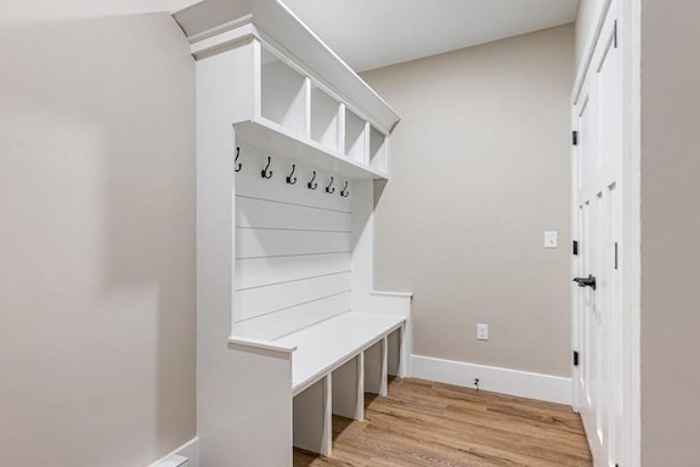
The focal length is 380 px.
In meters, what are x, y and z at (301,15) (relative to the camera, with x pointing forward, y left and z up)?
(2.43, 0.30, 1.38)

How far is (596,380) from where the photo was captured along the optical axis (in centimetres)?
172

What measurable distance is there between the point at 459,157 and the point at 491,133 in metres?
0.27

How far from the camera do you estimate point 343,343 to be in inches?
89.0

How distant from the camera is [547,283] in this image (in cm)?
261

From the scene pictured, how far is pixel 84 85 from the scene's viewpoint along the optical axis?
4.49 feet

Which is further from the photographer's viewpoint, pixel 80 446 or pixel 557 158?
pixel 557 158

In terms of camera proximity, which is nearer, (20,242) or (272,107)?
(20,242)

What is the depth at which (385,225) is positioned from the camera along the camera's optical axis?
10.3ft

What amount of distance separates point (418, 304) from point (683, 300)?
2134mm

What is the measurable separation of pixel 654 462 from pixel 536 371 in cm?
181

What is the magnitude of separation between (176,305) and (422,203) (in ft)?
6.42

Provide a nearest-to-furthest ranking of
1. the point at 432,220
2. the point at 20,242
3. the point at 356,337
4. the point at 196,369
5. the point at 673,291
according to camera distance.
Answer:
the point at 673,291 → the point at 20,242 → the point at 196,369 → the point at 356,337 → the point at 432,220

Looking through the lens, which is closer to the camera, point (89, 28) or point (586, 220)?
point (89, 28)

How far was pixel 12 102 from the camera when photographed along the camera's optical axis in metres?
1.18

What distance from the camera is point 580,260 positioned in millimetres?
2239

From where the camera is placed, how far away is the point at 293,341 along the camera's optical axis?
2.32m

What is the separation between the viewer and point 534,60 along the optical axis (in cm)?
266

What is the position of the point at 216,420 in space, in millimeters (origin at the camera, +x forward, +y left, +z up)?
(1732, 614, -861)

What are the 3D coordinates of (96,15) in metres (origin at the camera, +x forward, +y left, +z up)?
(1.41, 0.94, 0.81)

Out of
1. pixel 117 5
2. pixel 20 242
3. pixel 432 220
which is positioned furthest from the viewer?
pixel 432 220

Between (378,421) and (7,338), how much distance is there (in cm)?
185

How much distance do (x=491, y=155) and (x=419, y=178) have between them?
0.55 m
